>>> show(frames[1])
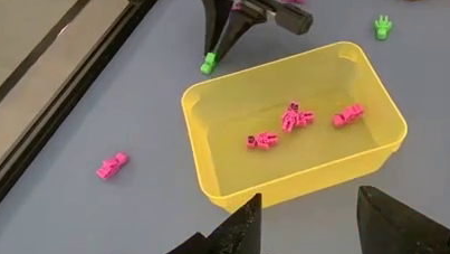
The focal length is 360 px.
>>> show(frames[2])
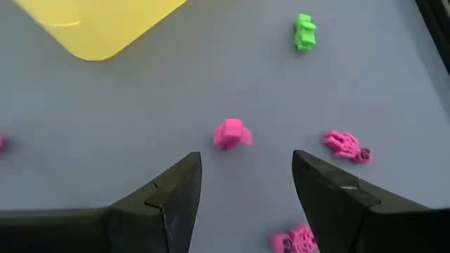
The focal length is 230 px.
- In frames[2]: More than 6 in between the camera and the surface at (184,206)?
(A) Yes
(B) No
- (B)
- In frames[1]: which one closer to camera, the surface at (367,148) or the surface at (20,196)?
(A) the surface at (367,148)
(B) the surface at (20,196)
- (A)
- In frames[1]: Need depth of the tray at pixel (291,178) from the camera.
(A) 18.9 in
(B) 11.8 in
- (B)
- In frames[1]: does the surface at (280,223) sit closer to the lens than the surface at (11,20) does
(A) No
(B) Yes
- (B)
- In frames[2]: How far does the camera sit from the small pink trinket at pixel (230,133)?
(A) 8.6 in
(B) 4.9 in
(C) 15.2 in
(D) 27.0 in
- (B)
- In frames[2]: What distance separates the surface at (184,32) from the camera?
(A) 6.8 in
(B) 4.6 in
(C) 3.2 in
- (A)
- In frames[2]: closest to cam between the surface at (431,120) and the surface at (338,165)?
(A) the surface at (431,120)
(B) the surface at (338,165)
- (B)
